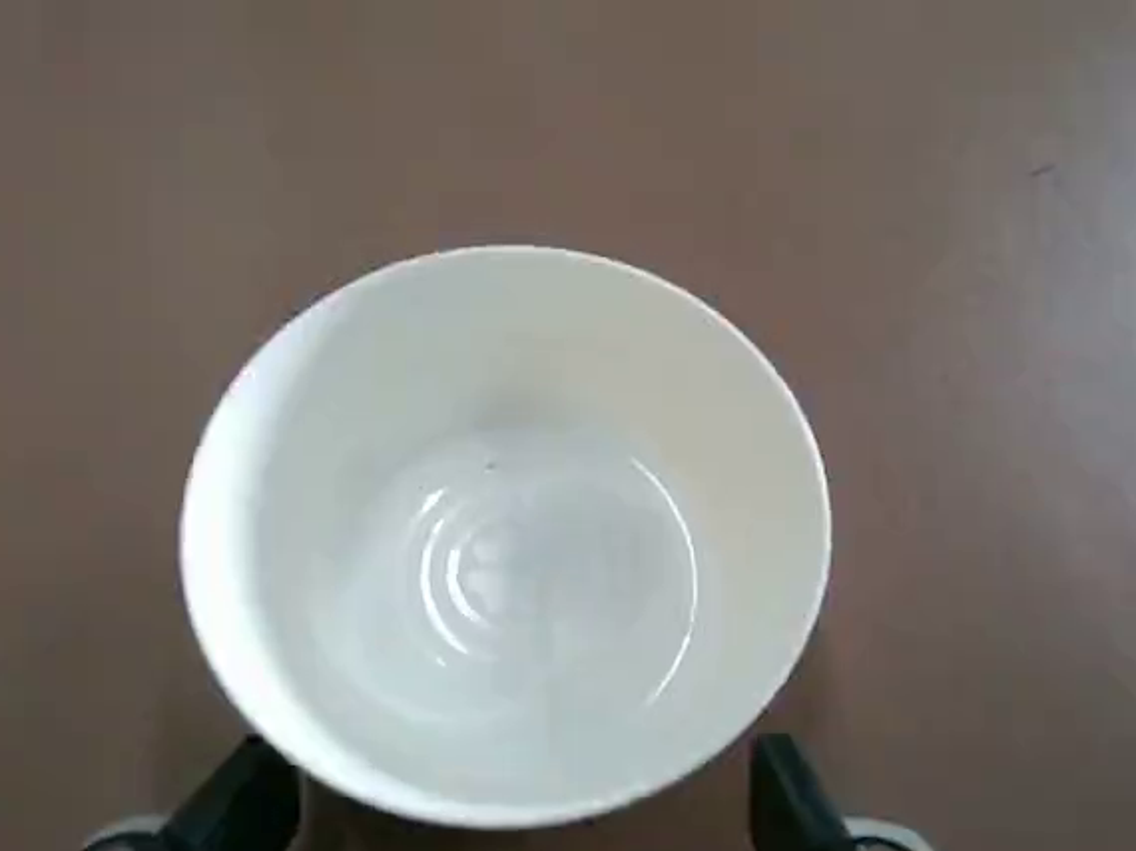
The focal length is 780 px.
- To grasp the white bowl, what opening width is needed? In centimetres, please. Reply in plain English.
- Looks like 11.5 cm.
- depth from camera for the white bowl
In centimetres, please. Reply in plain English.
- That's 18.3 cm.
